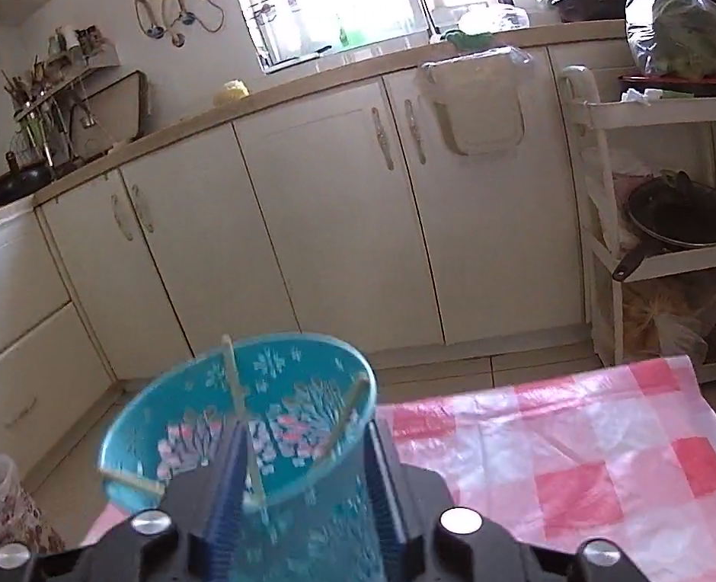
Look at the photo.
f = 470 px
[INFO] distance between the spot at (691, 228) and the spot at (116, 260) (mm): 1486
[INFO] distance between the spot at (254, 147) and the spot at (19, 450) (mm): 1067
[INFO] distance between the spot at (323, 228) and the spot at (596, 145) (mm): 661
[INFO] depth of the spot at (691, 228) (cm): 77.0
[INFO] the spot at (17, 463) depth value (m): 1.002
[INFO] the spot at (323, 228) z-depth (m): 1.138
